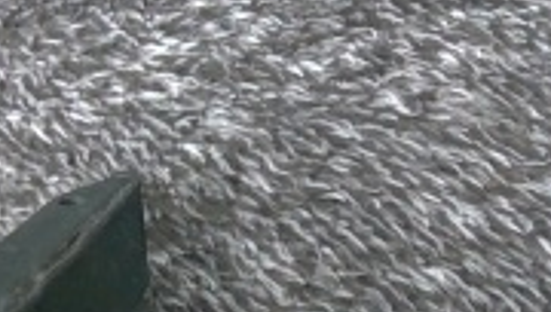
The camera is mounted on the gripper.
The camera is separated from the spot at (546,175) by 0.103 metres.
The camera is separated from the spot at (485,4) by 0.124 metres.
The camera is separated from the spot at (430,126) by 0.111 metres.
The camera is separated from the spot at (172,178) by 0.113 metres.
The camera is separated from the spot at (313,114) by 0.116 metres.
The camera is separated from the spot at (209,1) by 0.134 metres.
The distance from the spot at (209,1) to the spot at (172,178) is 0.040 metres.
